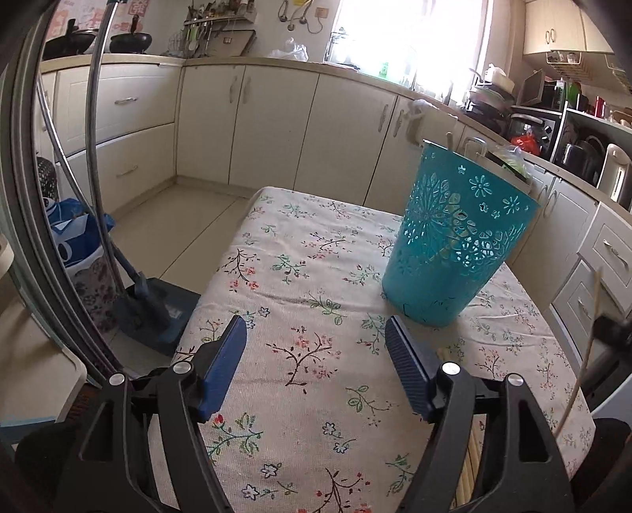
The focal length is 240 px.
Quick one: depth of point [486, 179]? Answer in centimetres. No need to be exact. around 13 centimetres
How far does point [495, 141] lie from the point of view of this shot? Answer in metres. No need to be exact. around 0.89 metres
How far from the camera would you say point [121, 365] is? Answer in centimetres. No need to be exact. around 43 centimetres
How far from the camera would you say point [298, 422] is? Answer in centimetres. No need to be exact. around 12 centimetres
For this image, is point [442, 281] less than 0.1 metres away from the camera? nope
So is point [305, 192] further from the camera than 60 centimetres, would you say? yep
